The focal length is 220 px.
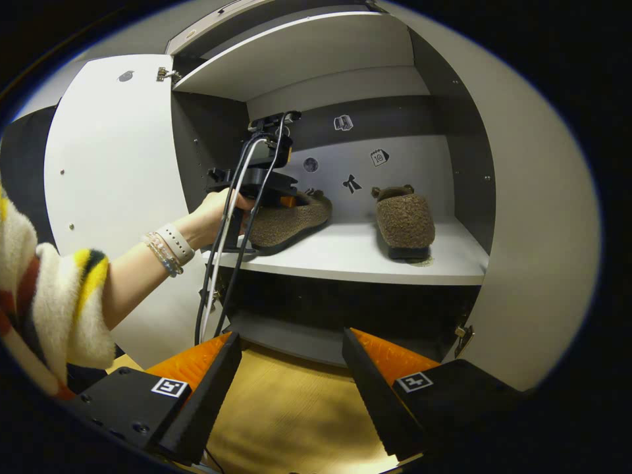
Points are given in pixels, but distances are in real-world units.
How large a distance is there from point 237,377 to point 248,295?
253 millimetres

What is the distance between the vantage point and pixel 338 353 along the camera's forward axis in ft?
1.039

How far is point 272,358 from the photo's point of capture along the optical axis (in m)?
0.450

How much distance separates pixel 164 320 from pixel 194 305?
0.075m

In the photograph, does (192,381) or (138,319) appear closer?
(192,381)

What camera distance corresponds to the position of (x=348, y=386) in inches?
13.41

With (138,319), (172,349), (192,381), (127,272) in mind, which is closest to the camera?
(192,381)

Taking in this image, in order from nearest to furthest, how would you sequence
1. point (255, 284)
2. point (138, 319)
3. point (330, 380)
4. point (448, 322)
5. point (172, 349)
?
point (138, 319), point (172, 349), point (448, 322), point (330, 380), point (255, 284)

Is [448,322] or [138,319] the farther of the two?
[448,322]

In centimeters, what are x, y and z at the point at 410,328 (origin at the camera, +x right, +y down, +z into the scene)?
(19.0, 19.8, 34.4)

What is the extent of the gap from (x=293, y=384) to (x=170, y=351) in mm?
277

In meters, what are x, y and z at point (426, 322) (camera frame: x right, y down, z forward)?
(0.229, 0.190, 0.348)

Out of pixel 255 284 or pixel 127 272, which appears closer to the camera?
pixel 127 272

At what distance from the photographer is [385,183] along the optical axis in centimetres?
44.5

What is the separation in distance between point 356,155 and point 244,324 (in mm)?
509

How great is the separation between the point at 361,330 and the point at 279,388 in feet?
0.794

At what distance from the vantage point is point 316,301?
488 mm

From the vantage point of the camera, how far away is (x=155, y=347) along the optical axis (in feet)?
0.803

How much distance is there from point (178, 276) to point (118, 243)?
0.440 ft

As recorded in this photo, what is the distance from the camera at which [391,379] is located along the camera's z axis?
0.074 m

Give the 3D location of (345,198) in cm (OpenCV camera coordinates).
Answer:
(7.2, -10.5, 49.7)

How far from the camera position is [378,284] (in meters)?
0.523

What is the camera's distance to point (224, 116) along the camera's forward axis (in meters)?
0.426
